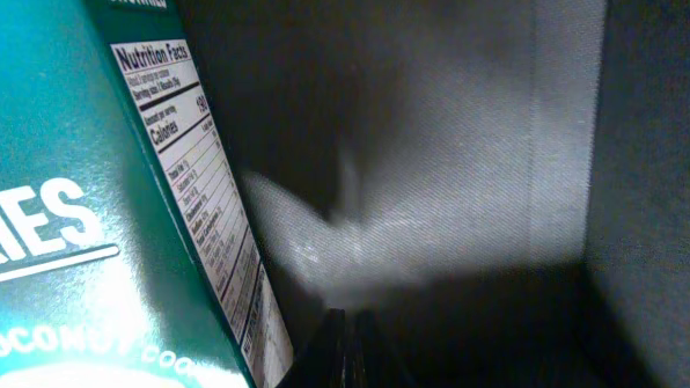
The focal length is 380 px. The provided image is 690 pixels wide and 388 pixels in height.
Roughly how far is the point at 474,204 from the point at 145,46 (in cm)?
9.5

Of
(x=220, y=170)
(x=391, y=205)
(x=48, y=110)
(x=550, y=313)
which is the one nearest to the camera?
(x=48, y=110)

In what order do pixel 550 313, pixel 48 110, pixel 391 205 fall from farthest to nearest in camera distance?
pixel 550 313 → pixel 391 205 → pixel 48 110

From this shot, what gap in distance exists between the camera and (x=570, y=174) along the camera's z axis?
114mm

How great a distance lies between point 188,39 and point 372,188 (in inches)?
2.46

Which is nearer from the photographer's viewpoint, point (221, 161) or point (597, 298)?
point (221, 161)

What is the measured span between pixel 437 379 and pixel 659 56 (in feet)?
0.403

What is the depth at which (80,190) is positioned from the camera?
62 mm

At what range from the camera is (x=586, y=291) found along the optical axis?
0.128 m

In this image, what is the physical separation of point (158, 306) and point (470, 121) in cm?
9.0

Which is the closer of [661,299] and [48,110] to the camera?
[48,110]

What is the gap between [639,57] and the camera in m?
0.089

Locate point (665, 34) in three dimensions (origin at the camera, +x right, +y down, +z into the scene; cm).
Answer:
(7.1, -3.5, 8.2)

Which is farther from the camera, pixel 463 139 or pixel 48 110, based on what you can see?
pixel 463 139

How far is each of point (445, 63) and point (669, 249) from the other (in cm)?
7.2

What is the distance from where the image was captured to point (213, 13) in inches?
3.59

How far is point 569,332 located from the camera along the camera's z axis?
0.461ft

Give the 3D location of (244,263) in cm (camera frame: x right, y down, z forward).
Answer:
(-2.7, 1.8, 10.0)

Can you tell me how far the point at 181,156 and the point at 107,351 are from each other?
0.140 ft

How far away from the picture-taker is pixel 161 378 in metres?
0.080

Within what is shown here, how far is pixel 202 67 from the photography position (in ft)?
0.314

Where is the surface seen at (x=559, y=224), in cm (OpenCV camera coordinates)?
(7.0, 1.0, 12.1)

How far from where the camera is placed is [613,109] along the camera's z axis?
10.0cm
